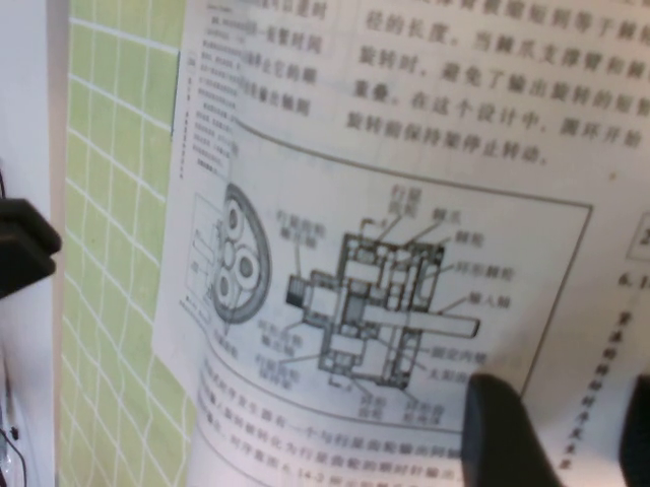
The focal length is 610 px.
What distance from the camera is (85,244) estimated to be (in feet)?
1.556

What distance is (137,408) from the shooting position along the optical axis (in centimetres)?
41.0

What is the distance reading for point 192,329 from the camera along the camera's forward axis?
0.321 meters

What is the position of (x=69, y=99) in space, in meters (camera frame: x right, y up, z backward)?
(-0.192, 0.119, -0.471)

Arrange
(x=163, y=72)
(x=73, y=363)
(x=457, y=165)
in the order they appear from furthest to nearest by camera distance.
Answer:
(x=73, y=363) → (x=163, y=72) → (x=457, y=165)

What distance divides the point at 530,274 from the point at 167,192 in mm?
261

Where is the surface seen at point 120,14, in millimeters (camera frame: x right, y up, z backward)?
(-121, 145, -371)

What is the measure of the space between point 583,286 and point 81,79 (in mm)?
417

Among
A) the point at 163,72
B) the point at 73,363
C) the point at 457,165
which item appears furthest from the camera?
the point at 73,363

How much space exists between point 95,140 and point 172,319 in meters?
0.163

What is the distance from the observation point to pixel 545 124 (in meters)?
0.107

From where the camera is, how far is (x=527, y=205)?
11.2 centimetres

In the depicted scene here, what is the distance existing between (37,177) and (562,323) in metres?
0.564

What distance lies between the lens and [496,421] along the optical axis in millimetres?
97

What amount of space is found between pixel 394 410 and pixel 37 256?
0.117m

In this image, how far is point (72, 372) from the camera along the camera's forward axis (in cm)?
53.7

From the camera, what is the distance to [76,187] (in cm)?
47.8

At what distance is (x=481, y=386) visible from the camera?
109mm

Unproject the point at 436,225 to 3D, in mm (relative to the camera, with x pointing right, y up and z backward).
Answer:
(21, 6, -116)

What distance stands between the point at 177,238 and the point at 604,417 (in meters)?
0.253

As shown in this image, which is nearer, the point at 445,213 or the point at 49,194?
the point at 445,213

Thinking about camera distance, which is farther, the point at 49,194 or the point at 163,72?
the point at 49,194

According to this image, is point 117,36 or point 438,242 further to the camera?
point 117,36
